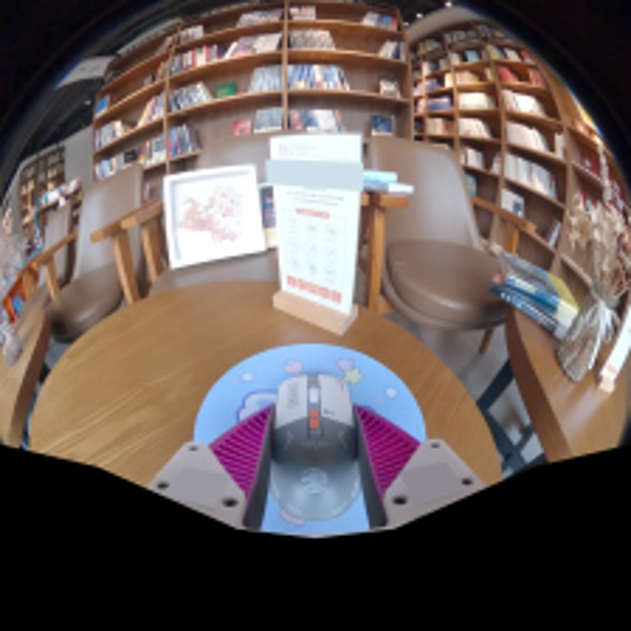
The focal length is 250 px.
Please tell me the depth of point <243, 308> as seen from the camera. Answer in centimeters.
Roughly 32.5 centimeters.

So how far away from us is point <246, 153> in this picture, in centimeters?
70.8 centimeters from the camera.

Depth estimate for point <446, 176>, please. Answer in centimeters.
76.7 centimeters, roughly.

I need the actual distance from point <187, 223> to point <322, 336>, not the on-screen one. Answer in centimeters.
Close to 56.9 centimeters.

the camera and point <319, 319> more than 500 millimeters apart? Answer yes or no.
No.

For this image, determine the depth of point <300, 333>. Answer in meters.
Approximately 0.286 meters.

